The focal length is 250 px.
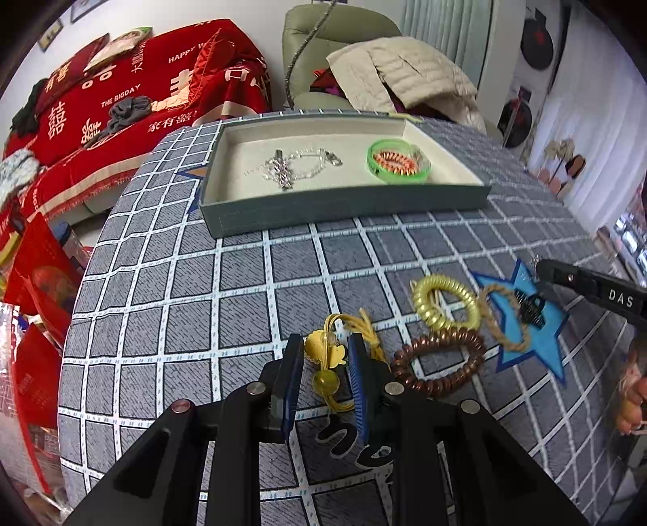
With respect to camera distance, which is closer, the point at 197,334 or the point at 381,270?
the point at 197,334

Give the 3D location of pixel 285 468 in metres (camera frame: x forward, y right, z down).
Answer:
(0.099, -0.021, 0.098)

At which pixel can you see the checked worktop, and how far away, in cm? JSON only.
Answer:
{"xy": [169, 283], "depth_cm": 16.2}

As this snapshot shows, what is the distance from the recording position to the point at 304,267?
179 millimetres

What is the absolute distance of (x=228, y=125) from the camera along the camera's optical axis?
0.936ft

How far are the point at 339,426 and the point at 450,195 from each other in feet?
0.729

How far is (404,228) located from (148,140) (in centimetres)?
107.0

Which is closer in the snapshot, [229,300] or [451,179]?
[229,300]

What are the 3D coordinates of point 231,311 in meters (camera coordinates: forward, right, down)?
(0.154, -0.062, 0.023)

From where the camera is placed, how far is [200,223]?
0.203 meters

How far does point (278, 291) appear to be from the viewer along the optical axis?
165mm

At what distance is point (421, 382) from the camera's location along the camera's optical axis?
123mm

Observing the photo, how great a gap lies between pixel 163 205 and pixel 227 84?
76.0cm

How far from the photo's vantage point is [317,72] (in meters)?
0.872

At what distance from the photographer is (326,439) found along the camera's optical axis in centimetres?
11.1

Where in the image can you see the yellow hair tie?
[328,356]

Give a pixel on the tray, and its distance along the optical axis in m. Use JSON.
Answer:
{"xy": [343, 212], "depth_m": 0.206}

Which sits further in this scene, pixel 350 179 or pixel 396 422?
pixel 350 179

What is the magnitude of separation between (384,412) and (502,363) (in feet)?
0.422

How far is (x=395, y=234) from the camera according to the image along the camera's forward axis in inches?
8.12
